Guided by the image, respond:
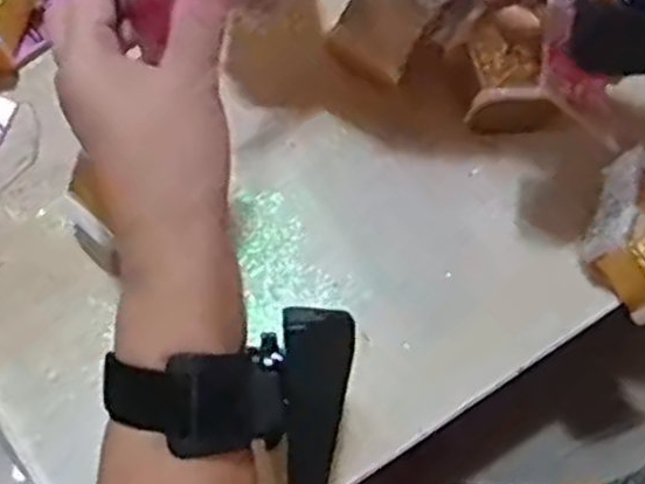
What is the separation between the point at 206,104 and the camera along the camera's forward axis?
1.057ft

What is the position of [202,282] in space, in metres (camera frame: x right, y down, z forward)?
(-0.045, 0.015, 0.324)

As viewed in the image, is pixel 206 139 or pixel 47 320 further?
pixel 47 320

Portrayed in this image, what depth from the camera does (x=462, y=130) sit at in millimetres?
504

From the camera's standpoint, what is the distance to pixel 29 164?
47.8cm

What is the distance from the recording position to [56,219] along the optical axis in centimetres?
46.4

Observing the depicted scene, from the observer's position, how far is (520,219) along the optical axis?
505 mm

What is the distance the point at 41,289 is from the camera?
1.505ft

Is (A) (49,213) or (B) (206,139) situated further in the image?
(A) (49,213)

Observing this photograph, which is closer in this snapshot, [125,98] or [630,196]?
[125,98]

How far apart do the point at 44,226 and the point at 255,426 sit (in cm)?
18.9

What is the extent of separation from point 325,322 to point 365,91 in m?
0.194

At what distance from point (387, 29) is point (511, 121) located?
0.279 feet

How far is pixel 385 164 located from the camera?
19.91 inches

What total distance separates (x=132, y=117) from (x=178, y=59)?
0.091 ft

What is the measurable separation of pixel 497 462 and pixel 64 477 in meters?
0.326

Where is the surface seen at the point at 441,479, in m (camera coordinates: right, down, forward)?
(0.083, 0.167, 0.632)

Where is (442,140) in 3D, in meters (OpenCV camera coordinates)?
(0.070, -0.060, 0.508)

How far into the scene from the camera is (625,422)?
646 millimetres

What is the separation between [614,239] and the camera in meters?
0.447

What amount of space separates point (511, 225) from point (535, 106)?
74 millimetres
